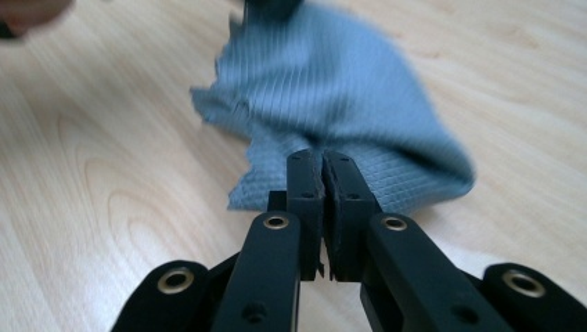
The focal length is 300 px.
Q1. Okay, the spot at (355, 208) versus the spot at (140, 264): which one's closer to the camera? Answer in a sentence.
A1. Of the spot at (355, 208) and the spot at (140, 264), the lower depth value goes to the spot at (355, 208).

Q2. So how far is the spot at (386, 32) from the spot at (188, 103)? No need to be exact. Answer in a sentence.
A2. As the crow flies, the spot at (386, 32) to the spot at (188, 103) is 16 centimetres.

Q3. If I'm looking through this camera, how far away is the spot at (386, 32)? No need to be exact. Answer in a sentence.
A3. The distance from the camera to the spot at (386, 32) is 24 centimetres.

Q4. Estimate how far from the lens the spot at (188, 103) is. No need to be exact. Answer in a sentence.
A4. Measured from the camera, the spot at (188, 103) is 20 centimetres away.

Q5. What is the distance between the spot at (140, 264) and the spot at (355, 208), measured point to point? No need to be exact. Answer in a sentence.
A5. The real-world distance between the spot at (140, 264) and the spot at (355, 208) is approximately 12 centimetres.

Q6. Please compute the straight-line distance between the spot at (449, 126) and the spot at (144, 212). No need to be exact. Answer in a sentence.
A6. The estimated distance from the spot at (144, 212) to the spot at (449, 126) is 18 centimetres.

